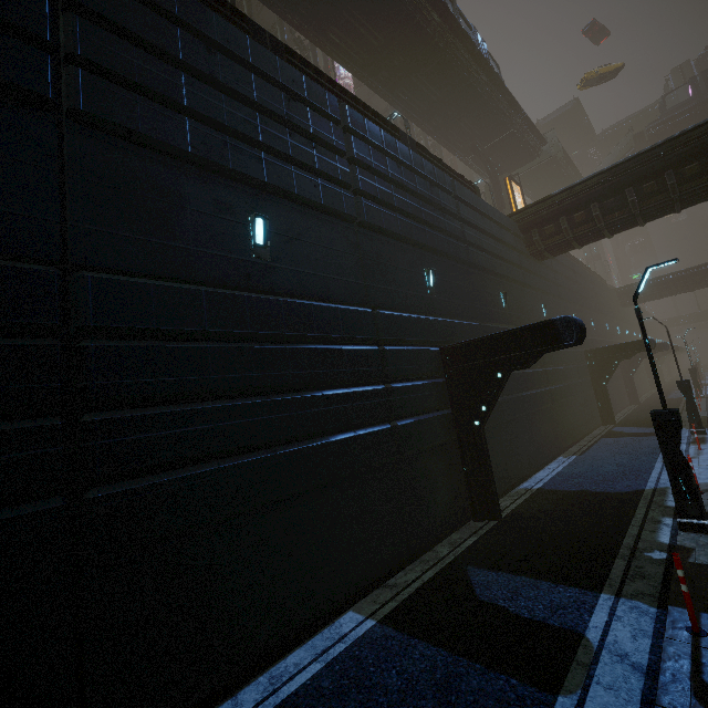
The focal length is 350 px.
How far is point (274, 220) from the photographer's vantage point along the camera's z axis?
24.3 ft

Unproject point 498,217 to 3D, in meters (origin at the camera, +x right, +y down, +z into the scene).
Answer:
(6.91, -6.54, 16.95)

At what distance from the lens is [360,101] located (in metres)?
11.4

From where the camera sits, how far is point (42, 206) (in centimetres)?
467

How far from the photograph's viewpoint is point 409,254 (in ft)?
35.9

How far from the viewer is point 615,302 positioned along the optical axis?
38594 millimetres

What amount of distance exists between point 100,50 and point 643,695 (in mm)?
11150

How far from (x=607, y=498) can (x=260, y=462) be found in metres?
9.90

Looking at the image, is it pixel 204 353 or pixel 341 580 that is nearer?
pixel 204 353

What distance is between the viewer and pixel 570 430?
18.5 metres

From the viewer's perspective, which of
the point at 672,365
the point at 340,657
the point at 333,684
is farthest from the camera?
the point at 672,365

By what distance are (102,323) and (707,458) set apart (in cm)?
1766

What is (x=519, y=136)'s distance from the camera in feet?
95.5

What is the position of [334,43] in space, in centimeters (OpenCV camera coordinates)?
(-106, -1697, 1936)

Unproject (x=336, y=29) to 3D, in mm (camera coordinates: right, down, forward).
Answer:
(-904, -17111, 18656)

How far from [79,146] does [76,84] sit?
87 centimetres

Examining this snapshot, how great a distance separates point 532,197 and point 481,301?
131 feet

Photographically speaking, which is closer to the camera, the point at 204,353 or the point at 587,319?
the point at 204,353

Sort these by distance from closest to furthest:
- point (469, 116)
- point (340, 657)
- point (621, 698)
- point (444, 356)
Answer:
point (621, 698), point (340, 657), point (444, 356), point (469, 116)

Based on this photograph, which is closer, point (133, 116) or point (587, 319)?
point (133, 116)

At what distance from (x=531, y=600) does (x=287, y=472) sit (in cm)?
462

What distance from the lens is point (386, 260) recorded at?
9.98 meters

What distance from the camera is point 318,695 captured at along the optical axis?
4625 millimetres
